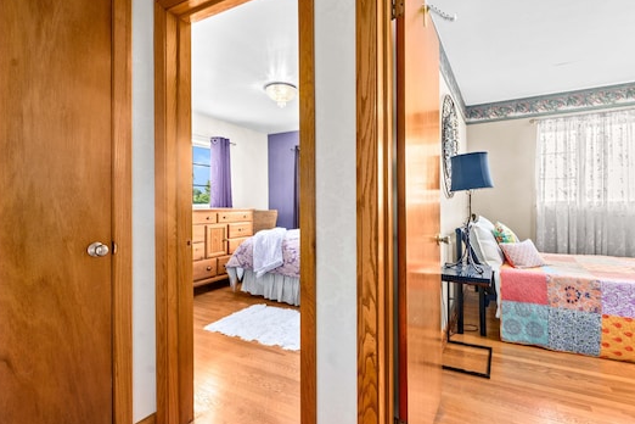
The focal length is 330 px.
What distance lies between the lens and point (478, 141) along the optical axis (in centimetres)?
445

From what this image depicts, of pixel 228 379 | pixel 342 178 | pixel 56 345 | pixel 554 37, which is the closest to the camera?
pixel 342 178

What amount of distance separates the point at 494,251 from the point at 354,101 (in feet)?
8.17

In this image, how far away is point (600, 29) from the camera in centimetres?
245

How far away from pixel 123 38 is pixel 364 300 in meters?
1.47

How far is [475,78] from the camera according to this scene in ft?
11.4

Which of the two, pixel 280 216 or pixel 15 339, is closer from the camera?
pixel 15 339

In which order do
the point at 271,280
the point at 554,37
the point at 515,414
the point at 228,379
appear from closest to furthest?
the point at 515,414 → the point at 228,379 → the point at 554,37 → the point at 271,280

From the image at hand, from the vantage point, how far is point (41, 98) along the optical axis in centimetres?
121

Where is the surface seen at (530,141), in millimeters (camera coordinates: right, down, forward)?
(2838, -928, 4146)

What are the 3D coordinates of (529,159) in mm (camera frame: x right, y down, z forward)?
(2832, -705, 4167)

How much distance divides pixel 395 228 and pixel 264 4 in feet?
6.19

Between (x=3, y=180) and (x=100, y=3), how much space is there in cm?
82

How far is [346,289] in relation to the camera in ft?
3.54

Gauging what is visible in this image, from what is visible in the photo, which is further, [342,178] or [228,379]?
[228,379]

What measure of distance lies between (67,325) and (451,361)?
2198 mm

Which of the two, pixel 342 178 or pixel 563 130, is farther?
pixel 563 130

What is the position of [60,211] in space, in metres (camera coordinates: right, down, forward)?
(-0.95, 0.00, 1.27)

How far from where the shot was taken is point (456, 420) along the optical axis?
1641 millimetres

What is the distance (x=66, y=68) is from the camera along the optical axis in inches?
50.2

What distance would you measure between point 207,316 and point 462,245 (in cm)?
256

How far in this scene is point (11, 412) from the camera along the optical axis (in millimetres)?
1167

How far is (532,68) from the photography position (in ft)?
10.5
